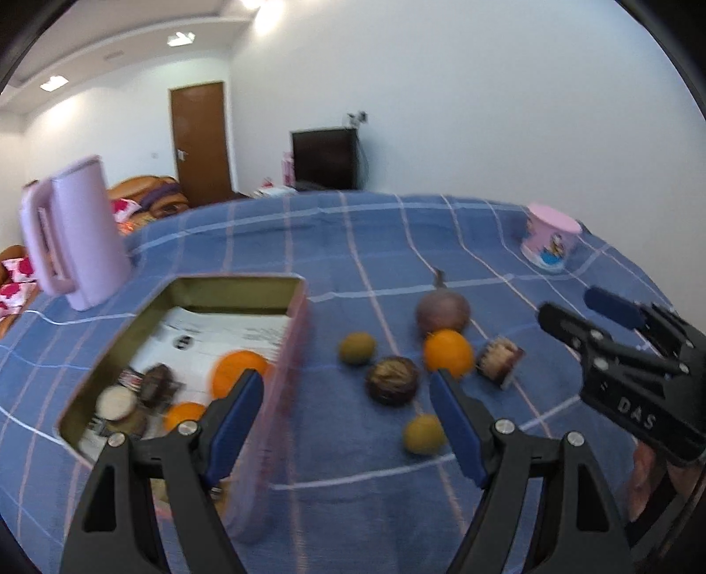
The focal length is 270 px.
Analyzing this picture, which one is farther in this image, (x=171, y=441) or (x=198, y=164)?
(x=198, y=164)

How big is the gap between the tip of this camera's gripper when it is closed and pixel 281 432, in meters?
0.059

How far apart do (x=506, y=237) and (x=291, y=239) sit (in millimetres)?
364

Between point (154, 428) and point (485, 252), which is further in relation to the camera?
point (485, 252)

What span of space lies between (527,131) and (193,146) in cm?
414.8

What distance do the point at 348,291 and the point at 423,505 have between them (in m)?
0.219

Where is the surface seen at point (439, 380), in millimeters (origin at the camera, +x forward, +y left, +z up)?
(101, -38, -31)

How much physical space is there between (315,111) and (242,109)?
6.241 feet

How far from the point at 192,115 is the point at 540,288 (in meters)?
4.493

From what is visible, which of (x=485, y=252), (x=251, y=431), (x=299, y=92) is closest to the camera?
(x=251, y=431)

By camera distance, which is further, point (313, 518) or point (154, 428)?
point (154, 428)

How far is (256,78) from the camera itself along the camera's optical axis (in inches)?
86.86

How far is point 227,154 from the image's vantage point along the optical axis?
11.492ft

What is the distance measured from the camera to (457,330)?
201 mm

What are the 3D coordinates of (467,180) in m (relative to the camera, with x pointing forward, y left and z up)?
(1.087, -0.575, 0.570)

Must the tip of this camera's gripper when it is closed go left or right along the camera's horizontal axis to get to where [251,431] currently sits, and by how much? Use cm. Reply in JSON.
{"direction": "left", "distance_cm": 4.3}

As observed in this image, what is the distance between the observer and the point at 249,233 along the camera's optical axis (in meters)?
0.374

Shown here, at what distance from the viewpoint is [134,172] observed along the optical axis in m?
2.621

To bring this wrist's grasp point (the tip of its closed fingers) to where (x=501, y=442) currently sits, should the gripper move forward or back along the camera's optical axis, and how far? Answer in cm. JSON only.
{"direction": "back", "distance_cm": 6.8}

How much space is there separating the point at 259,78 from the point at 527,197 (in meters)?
3.007

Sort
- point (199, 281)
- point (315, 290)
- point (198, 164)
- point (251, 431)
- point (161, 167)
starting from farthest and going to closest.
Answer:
point (198, 164) → point (161, 167) → point (315, 290) → point (199, 281) → point (251, 431)

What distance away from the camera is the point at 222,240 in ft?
1.213

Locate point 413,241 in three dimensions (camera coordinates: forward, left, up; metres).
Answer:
(0.389, -0.101, 0.091)

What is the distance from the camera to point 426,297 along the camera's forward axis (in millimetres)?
218

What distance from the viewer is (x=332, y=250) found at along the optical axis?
0.366 meters

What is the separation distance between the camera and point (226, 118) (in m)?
3.169

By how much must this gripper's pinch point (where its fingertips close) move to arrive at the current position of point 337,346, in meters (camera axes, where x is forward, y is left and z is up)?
(0.092, 0.007, -0.002)
